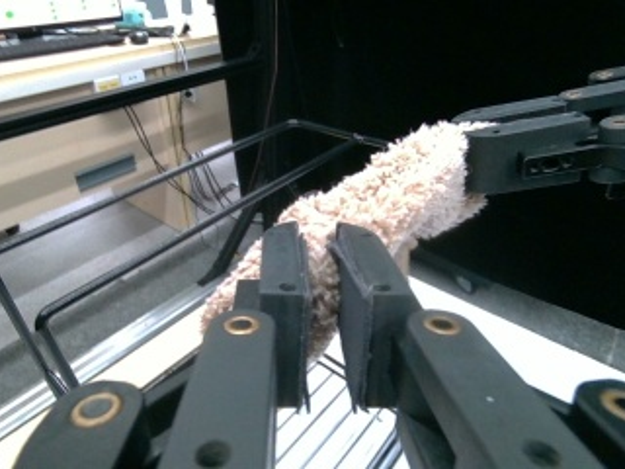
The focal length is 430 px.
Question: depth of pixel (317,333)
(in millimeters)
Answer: 97 millimetres.

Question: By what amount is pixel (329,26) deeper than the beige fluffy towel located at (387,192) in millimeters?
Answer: 1194 millimetres.

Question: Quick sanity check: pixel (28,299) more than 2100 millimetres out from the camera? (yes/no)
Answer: No.

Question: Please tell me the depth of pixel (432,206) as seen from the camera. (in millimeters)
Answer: 147 millimetres.

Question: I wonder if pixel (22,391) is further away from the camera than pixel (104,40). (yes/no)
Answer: No.

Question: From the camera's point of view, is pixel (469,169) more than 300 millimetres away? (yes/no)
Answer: No.

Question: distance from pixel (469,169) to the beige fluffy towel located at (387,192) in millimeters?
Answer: 47 millimetres.

